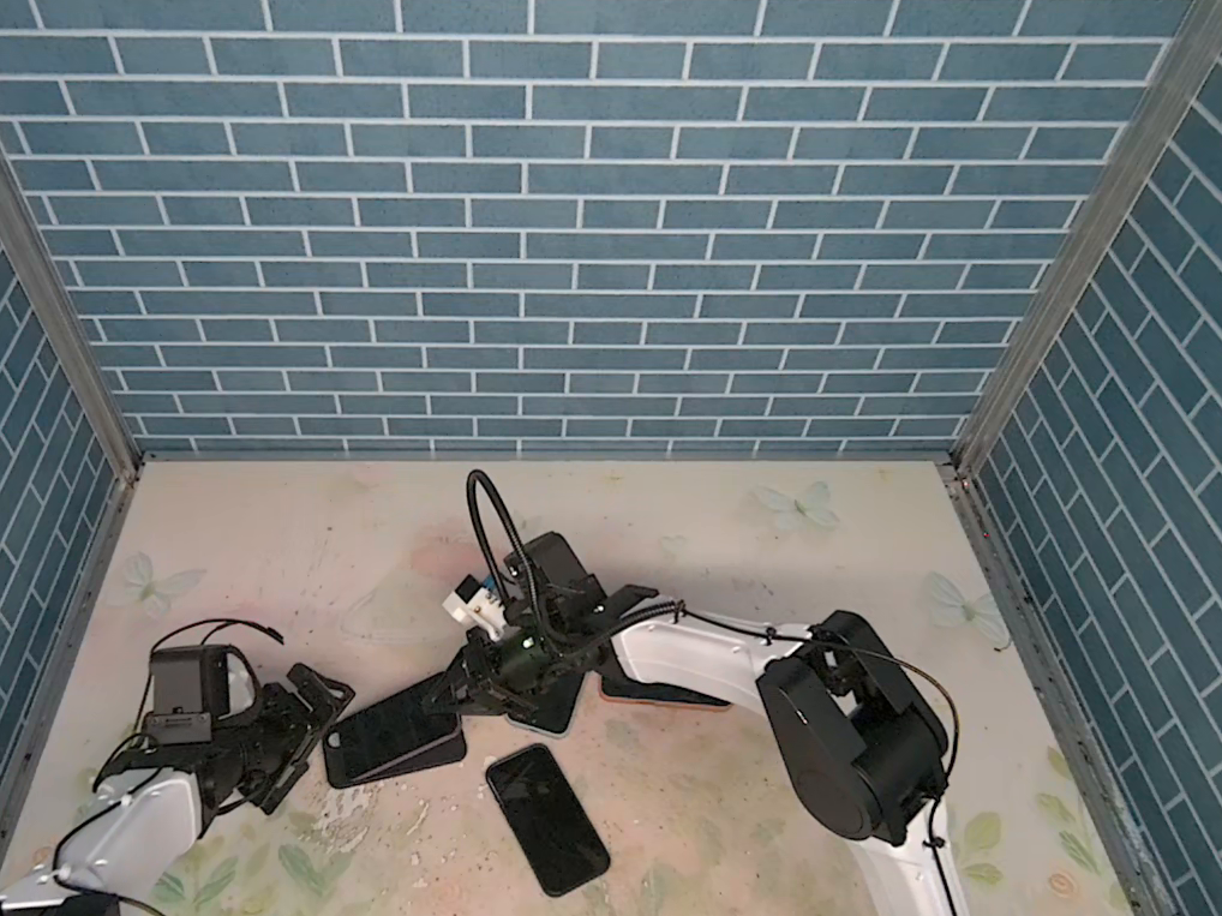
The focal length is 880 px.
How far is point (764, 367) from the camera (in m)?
1.16
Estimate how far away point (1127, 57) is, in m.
0.87
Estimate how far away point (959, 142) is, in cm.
92.8
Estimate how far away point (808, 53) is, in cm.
86.0
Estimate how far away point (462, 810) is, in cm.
91.2
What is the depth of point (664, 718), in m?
0.98
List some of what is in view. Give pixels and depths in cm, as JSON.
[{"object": "black phone face up", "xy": [558, 844], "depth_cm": 88.7}]
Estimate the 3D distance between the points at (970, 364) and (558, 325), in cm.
54.5
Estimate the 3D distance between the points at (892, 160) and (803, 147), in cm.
10.2
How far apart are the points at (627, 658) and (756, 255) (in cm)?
55.1
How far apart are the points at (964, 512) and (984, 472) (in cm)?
8.1
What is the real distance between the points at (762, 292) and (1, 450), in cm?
89.4
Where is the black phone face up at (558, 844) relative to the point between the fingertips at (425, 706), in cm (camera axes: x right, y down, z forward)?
13.6, 13.4, -2.4
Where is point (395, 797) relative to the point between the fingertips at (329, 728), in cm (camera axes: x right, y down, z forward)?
6.6, 7.6, 1.5
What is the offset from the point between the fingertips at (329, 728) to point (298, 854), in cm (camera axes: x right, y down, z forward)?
-2.7, 12.1, -2.1
